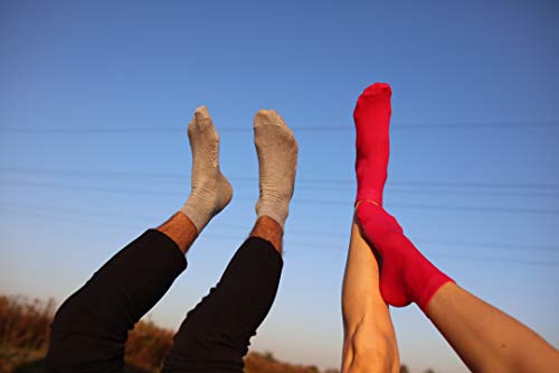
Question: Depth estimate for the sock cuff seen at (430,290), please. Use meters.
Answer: 1.314 meters

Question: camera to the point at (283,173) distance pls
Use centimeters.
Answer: 171.0 centimeters

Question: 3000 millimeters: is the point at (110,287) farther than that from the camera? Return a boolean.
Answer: false

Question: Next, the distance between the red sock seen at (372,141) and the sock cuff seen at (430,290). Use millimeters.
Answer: 577 millimeters

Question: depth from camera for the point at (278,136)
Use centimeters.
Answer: 175.8 centimeters

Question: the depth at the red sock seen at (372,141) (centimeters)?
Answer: 181.4 centimeters

